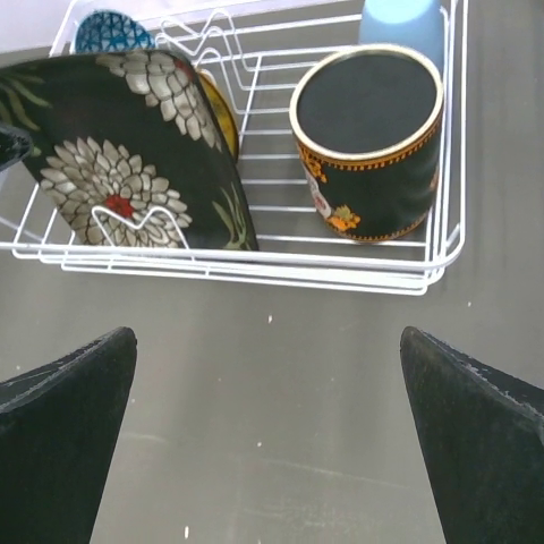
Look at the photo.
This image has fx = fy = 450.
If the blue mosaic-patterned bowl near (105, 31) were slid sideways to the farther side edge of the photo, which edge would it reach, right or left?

right

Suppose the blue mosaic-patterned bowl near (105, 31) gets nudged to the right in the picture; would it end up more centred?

yes

